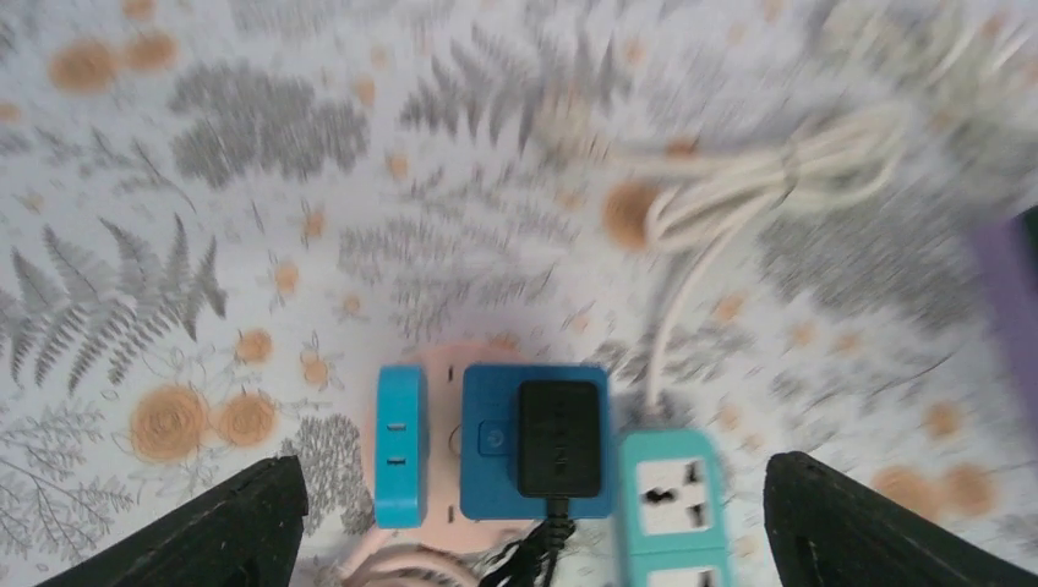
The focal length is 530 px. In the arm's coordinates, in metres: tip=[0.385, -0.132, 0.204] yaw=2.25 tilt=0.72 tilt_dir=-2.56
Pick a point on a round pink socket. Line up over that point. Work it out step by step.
Round pink socket: at (448, 532)
Spot straight below the gripper: (513, 468)
Gap right in the image ≈ -0.026 m
Gap up in the image ≈ -0.032 m
Image right, in the arm's axes = (cos(yaw), sin(yaw)) = (cos(2.25), sin(2.25)) = (-0.628, 0.778)
Image up, in the arm's axes = (-sin(yaw), cos(yaw)) = (-0.778, -0.628)
Move = gap right · image right + gap up · image up = -0.026 · (-0.628, 0.778) + (-0.032) · (-0.778, -0.628) = (0.041, 0.000) m
Target = tip + move = (0.385, -0.132) + (0.041, 0.000) = (0.426, -0.132) m
Distance to move = √(0.041² + 0.000²) = 0.041 m
Already lined up (within 0.02 m)? 0.041 ≥ 0.02, so no
